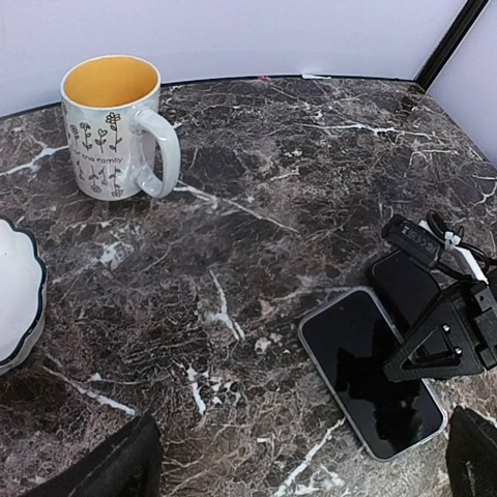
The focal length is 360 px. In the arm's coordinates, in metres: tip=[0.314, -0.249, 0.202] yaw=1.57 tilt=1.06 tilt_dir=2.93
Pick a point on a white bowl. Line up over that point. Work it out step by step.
White bowl: pixel (9, 268)
Where the gripper would land: (218, 453)
Offset right in the image: about -0.204 m
Offset up in the image: about 0.115 m
Image right, in the arm's axes = (cos(yaw), sin(yaw)) = (cos(1.57), sin(1.57)) = (0.001, 1.000)
Image up, in the arm's axes = (-sin(yaw), cos(yaw)) = (-1.000, 0.001)
Move = offset right * image right + offset up * image up = -0.204 * (0.001, 1.000) + 0.115 * (-1.000, 0.001) = (-0.115, -0.204) m
New position = tip + move = (0.314, -0.249) + (-0.115, -0.204) = (0.199, -0.453) m
Distance to move = sqrt((-0.115)^2 + (-0.204)^2) = 0.234 m
Lined up to begin with (within 0.02 m)? 0.234 >= 0.02, so no
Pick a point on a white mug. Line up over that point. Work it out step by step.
White mug: pixel (115, 126)
Where the gripper would land: (218, 453)
Offset right in the image: about -0.124 m
Offset up in the image: about 0.210 m
Image right, in the arm's axes = (cos(yaw), sin(yaw)) = (cos(1.57), sin(1.57)) = (0.001, 1.000)
Image up, in the arm's axes = (-sin(yaw), cos(yaw)) = (-1.000, 0.001)
Move = offset right * image right + offset up * image up = -0.124 * (0.001, 1.000) + 0.210 * (-1.000, 0.001) = (-0.210, -0.124) m
New position = tip + move = (0.314, -0.249) + (-0.210, -0.124) = (0.104, -0.373) m
Distance to move = sqrt((-0.210)^2 + (-0.124)^2) = 0.244 m
Lined up to begin with (within 0.02 m)? 0.244 >= 0.02, so no
